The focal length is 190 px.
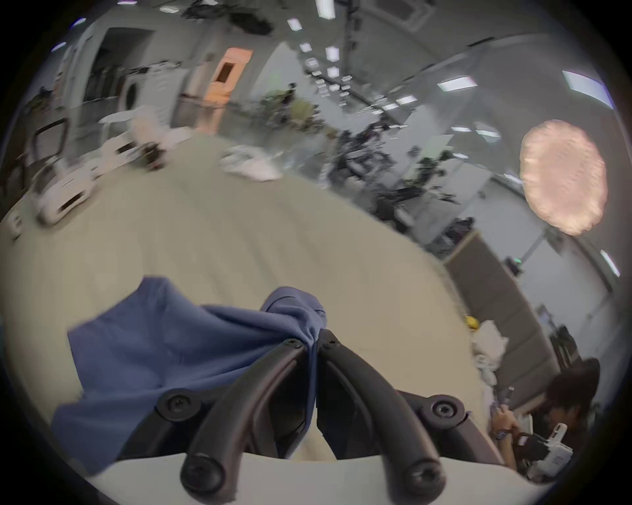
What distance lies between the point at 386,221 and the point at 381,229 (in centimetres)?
181.6

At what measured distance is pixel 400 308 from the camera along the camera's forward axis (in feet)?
1.689

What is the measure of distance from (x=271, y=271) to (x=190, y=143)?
0.725 meters

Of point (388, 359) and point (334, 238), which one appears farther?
point (334, 238)

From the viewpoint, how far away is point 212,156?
59.8 centimetres

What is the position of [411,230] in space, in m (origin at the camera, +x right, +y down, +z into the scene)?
(1.835, -0.432, 3.286)

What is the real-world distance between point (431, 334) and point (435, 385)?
18.6 cm

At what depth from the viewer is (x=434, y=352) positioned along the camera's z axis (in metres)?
0.450

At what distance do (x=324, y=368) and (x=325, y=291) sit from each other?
333mm

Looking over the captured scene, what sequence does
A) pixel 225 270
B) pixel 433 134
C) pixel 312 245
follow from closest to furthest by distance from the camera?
pixel 225 270 → pixel 312 245 → pixel 433 134

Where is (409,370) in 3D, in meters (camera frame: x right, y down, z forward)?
(0.227, 0.284, 0.360)

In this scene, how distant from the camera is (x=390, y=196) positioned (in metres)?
2.566

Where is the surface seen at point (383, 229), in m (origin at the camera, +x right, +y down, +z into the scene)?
(0.358, -0.129, 0.952)

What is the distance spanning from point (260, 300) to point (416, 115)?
6.576 m

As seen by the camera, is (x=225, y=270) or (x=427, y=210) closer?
(x=225, y=270)

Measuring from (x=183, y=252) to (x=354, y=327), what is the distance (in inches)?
14.82

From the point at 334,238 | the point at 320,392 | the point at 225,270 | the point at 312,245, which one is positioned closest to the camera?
the point at 320,392

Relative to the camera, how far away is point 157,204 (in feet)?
1.044

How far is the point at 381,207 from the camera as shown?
2.526 m

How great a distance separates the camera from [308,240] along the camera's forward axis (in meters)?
0.517

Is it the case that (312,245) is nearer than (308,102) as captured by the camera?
Yes

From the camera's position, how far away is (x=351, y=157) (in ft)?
12.008

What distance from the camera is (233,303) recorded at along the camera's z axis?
0.281 metres
